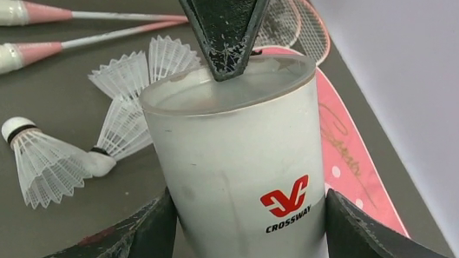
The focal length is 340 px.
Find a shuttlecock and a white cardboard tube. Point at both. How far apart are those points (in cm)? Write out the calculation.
Shuttlecock: at (50, 168), depth ≈ 27.6 cm
White cardboard tube: at (238, 142), depth ≈ 10.4 cm
Difference across the image ≈ 16.7 cm
Depth difference = 27.6 - 10.4 = 17.2 cm
Total distance = √(difference across the image² + depth difference²) = √(16.7² + 17.2²) = 24.0 cm
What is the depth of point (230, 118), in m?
0.099
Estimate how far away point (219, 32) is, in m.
0.142
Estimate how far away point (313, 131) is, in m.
0.121
